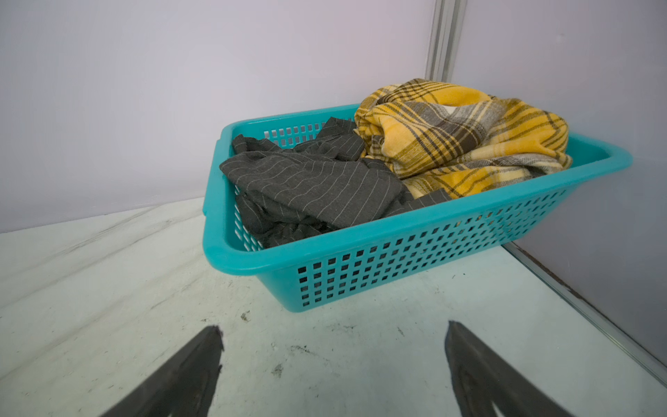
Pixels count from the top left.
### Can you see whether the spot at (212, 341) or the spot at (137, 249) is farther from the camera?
The spot at (137, 249)

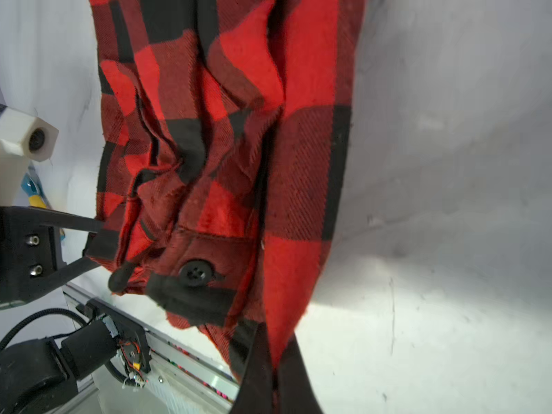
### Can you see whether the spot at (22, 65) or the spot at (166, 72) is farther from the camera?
The spot at (22, 65)

